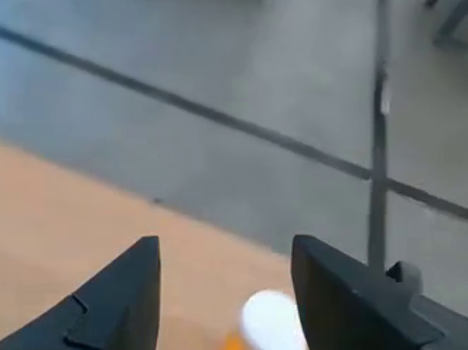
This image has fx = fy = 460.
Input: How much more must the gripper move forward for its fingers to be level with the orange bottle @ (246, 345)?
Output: Close to 1.6 in.
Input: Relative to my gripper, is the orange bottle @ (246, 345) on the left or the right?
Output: Right!
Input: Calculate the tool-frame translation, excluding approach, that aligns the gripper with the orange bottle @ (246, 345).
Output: It's 0.4 in right and 2.4 in down in the gripper's frame.
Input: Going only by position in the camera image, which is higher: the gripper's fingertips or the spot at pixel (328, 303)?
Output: The gripper's fingertips are higher in the camera image.
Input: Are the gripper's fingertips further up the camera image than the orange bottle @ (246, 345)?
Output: Yes.
